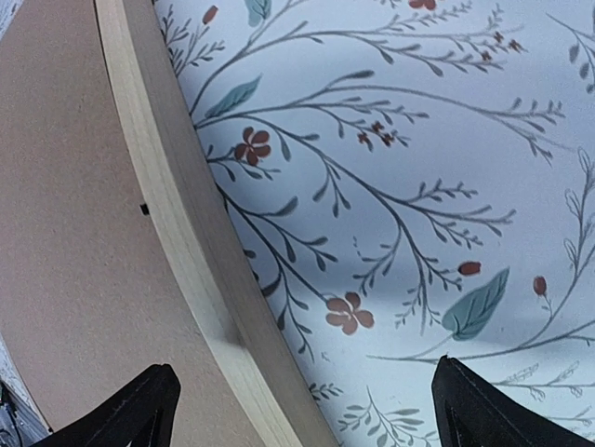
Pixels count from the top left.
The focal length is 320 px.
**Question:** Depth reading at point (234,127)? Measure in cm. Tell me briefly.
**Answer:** Point (234,127) lies at roughly 12.4 centimetres from the camera.

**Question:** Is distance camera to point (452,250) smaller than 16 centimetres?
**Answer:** yes

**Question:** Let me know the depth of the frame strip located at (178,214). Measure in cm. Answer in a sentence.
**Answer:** Seen from the camera, the frame strip located at (178,214) lies at a depth of 10.5 centimetres.

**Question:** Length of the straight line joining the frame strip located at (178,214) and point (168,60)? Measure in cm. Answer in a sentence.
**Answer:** Measured point to point, the frame strip located at (178,214) and point (168,60) are 7.8 centimetres apart.

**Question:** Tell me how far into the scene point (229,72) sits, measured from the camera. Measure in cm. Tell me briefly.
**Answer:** The depth at point (229,72) is 12.1 centimetres.

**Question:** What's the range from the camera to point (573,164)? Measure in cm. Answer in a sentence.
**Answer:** As far as I can tell, point (573,164) is 8.4 centimetres from the camera.

